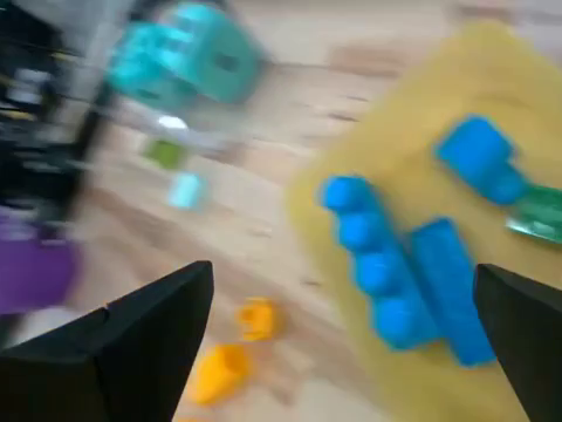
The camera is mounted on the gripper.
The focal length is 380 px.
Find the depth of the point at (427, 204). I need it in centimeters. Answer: 28.6 cm.
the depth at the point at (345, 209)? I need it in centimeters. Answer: 26.8 cm.
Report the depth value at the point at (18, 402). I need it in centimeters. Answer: 4.7 cm.
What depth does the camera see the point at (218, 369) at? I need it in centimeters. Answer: 33.3 cm.
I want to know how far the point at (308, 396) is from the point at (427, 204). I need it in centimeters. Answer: 18.2 cm.
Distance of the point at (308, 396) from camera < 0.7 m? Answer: Yes.
